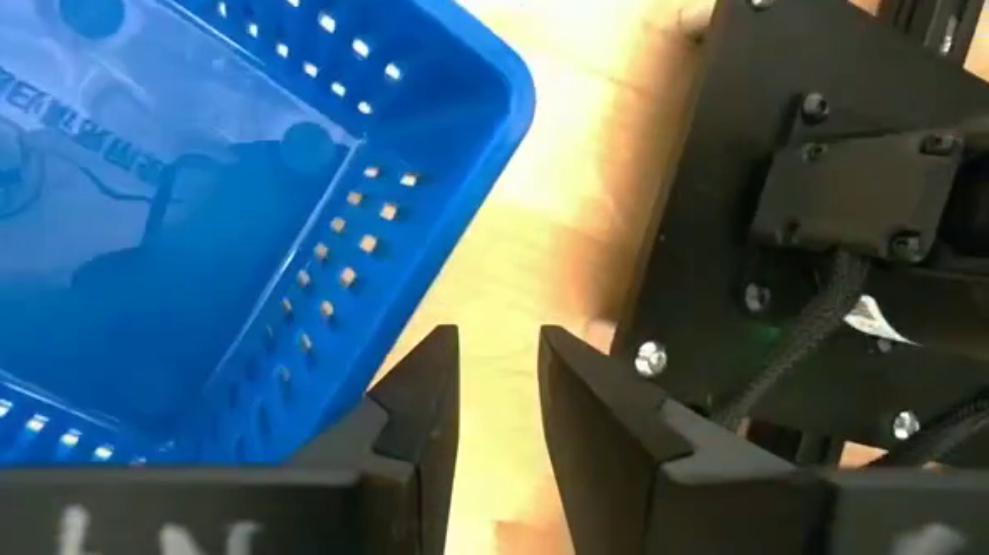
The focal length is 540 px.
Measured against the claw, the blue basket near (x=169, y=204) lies left.
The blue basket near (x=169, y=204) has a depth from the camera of 131 mm.
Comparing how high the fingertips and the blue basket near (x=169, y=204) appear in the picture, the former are lower.
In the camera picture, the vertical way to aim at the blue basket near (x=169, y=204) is up.
